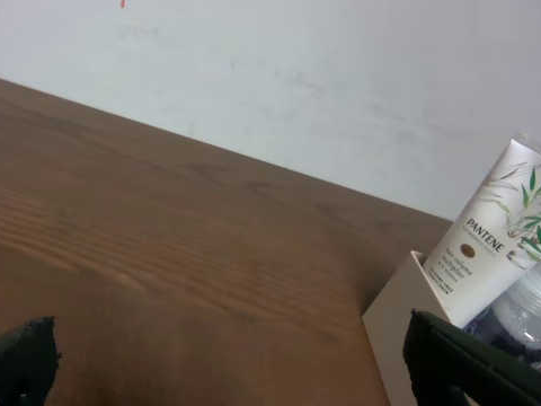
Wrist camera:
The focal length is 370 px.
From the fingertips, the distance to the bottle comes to 27.6 cm.
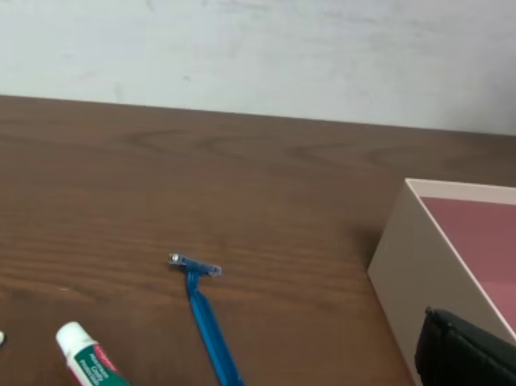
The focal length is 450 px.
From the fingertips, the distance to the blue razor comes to 25.8 cm.
